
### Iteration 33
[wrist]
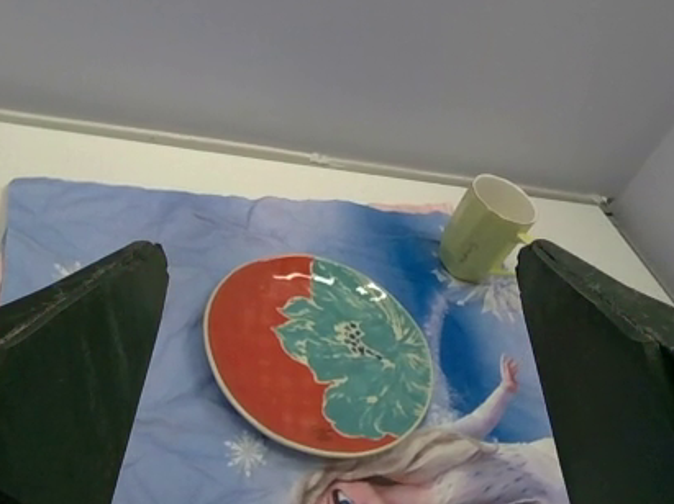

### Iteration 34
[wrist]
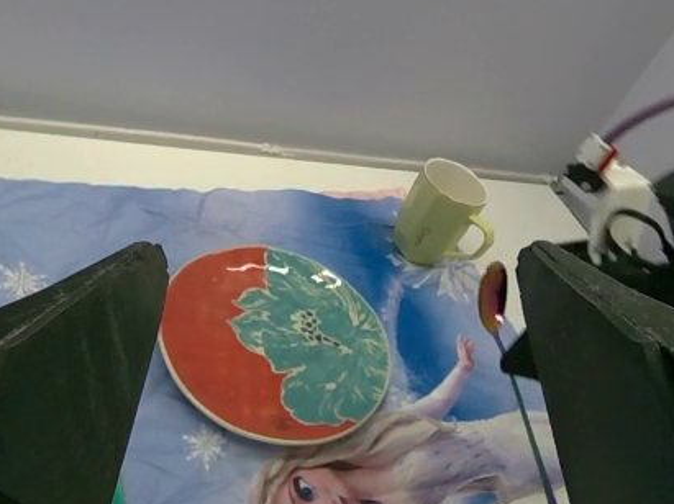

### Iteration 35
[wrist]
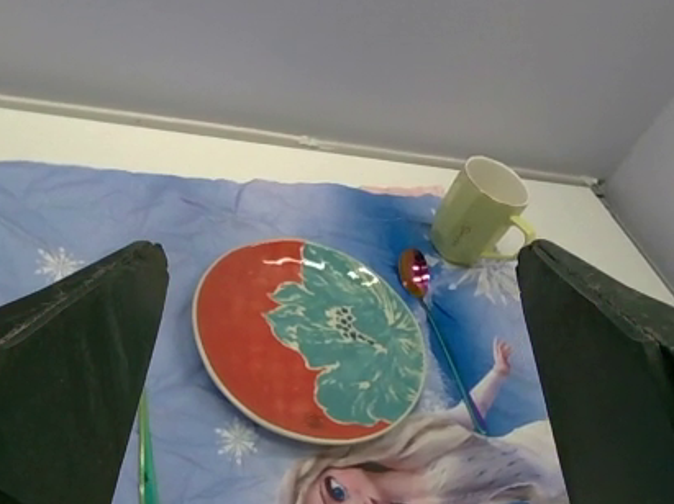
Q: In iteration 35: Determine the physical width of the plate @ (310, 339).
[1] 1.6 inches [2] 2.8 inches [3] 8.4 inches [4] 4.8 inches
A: 3
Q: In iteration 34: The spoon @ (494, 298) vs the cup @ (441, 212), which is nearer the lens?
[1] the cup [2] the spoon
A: 2
